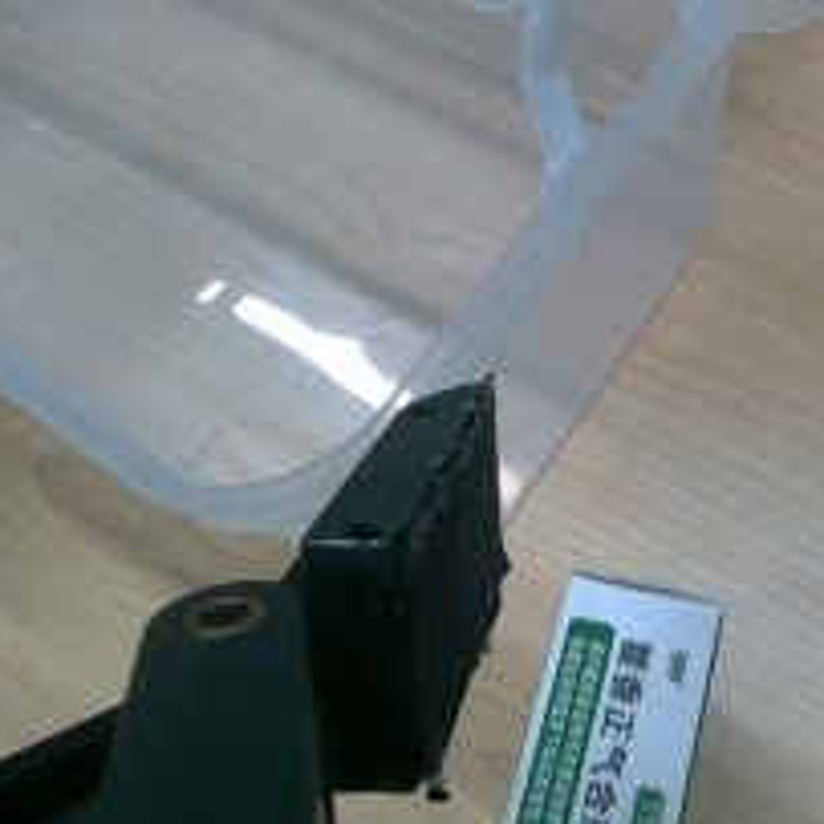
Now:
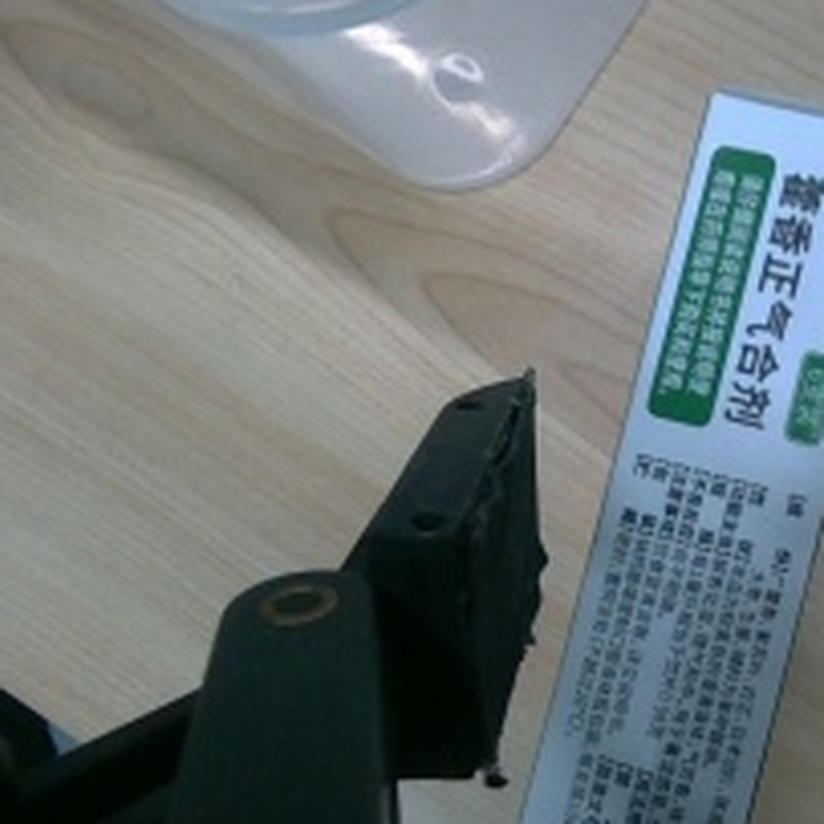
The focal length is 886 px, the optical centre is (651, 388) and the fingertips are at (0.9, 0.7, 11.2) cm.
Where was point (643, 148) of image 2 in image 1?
[562, 557]
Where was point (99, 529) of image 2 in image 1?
out of view
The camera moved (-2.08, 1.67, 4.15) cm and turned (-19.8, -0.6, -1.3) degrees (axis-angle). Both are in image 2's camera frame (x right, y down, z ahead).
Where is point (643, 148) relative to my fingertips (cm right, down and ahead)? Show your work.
Match in image 1: (562, 557)
Lens distortion: small
Without the rotation = (562, 557) rotated by (19.8, 0.6, 1.3) degrees = (572, 246)
Disparity in y = 246 − 148 = 98 px
Pixels from centre = 246 − 388 = -142 px
Depth = (focal length × move down − pixels from centre × move ahead) ÷ disparity = (886 × 1.67 − (-142) × 4.15) ÷ 98 = (1479.62 − (-589.3)) ÷ 98 = 2068.92 ÷ 98 = 21.1 cm
Right of the camera = (x − centre x) × depth ÷ focal length = (643 − 651) × 21.1 ÷ 886 = -0.2 cm
Down from the camera = (y − centre y) × depth ÷ focal length = (148 − 388) × 21.1 ÷ 886 = -5.7 cm
Offset = (right, down, depth) − fingertips = (-0.2, -5.7, 21.1) − (0.9, 0.7, 11.2) = (-1.1, -6.4, 9.9) cm
Would the fingertips close on that exact spot? no
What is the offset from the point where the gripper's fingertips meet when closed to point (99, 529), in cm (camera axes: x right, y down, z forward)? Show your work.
Match in image 1: out of view, so can't triangulate
Depth ≈ 20.5 cm
Right of the camera = (x − centre x) × depth ÷ focal length = (99 − 651) × 20.5 ÷ 886 = -12.8 cm
Down from the camera = (y − centre y) × depth ÷ focal length = (529 − 388) × 20.5 ÷ 886 = 3.3 cm
Offset = (right, down, depth) − fingertips = (-12.8, 3.3, 20.5) − (0.9, 0.7, 11.2) = (-13.7, 2.6, 9.3) cm
Would the fingertips close on that exact spot? no
